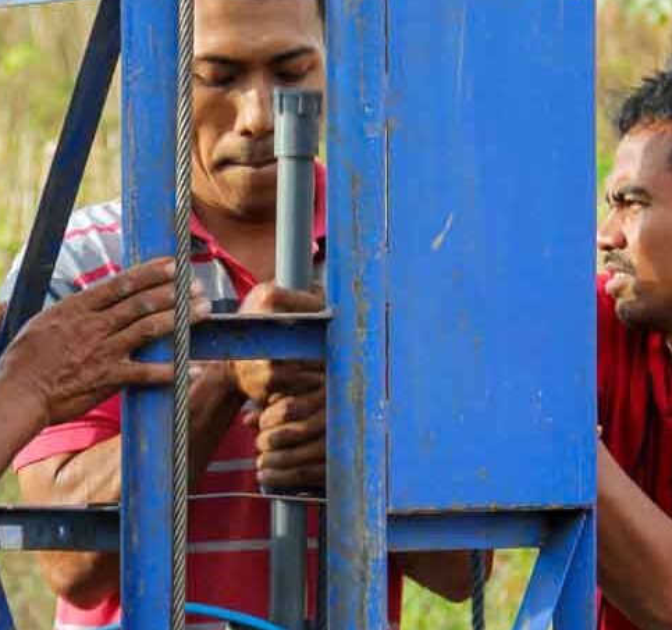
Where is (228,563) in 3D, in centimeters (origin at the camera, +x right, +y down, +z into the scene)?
(-19, 44, 680)

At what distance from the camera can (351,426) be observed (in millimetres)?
5794

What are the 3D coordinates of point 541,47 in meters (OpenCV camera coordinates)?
(0.32, -0.42, 6.12)

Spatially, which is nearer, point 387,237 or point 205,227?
point 387,237

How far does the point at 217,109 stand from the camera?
7.13 meters

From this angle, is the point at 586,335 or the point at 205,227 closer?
the point at 586,335

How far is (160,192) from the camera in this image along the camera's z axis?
5.83 metres

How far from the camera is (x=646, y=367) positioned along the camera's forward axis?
8.03 meters

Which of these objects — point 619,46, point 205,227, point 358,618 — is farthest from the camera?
point 619,46

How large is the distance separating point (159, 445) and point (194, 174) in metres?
1.52

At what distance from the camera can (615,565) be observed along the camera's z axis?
704 cm

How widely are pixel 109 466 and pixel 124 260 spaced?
2.69 ft

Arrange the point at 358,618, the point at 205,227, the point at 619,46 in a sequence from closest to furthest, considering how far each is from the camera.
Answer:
the point at 358,618 < the point at 205,227 < the point at 619,46

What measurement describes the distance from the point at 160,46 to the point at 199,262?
133 cm

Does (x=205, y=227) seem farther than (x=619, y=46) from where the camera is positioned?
No

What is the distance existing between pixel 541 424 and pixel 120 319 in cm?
76

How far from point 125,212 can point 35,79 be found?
18.2 m

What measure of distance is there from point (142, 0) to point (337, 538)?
0.86 m

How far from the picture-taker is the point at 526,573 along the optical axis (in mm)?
15031

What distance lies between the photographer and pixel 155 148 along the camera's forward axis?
5816 mm

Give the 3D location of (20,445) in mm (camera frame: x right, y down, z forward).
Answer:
(-450, 186, 5534)

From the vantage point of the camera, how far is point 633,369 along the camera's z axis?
803 centimetres

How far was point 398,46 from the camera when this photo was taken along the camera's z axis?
19.2ft
